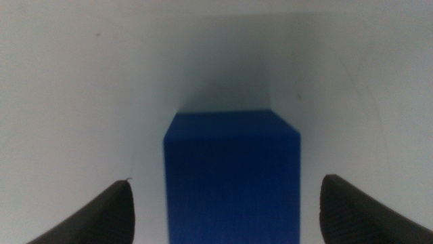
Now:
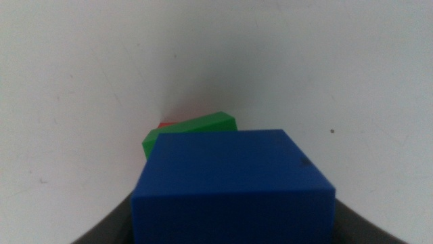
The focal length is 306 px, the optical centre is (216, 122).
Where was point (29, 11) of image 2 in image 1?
out of view
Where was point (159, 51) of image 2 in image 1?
out of view
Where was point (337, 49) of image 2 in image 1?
out of view
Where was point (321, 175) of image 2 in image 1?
on the gripper
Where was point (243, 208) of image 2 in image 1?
moved
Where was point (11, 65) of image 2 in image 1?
out of view
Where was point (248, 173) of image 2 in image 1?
on the gripper
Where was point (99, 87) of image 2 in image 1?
out of view
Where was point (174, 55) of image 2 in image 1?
out of view
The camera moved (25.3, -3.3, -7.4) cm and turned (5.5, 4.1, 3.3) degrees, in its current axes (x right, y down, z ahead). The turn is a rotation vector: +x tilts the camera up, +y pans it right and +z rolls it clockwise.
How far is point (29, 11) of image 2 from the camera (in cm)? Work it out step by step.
Match in image 1: out of view, so can't triangulate
Depth ~ 23.4 cm
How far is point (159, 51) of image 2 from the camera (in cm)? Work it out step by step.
Match in image 1: out of view, so can't triangulate
Depth ~ 24.9 cm
